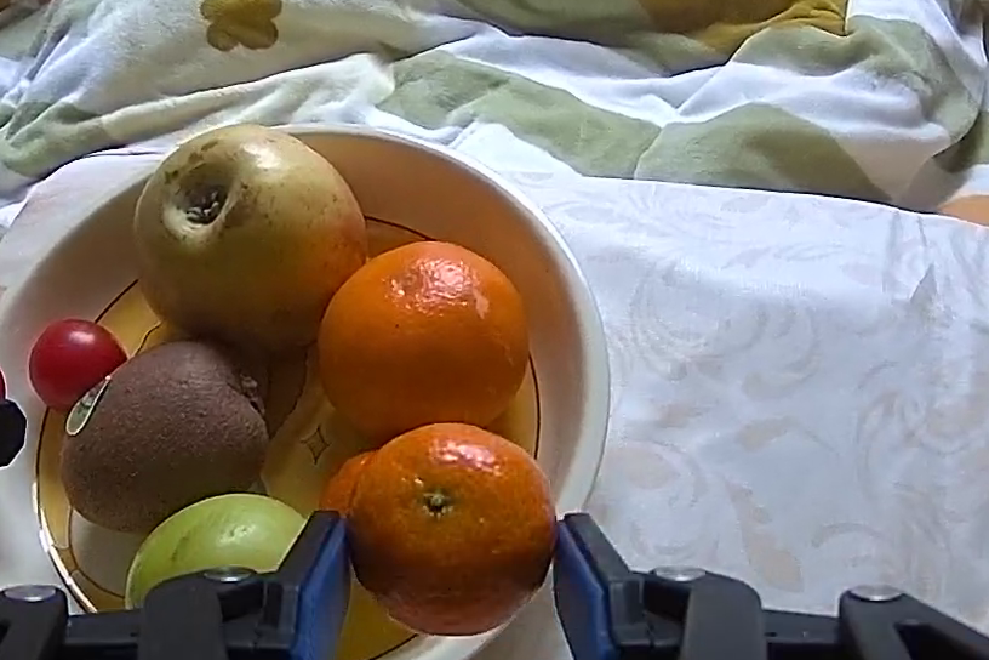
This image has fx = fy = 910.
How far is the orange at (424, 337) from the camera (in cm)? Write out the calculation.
Real span ≈ 5.6 cm
Edge pixels: (317, 352), (526, 323)
Apparent span = √((526 − 317)² + (352 − 323)²) = 211 px
Distance from the camera = focal length × real span / apparent span = 910 × 5.6 / 211 = 24.2 cm
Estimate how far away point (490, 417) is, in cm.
23.9
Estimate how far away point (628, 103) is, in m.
0.58
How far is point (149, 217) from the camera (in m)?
0.25
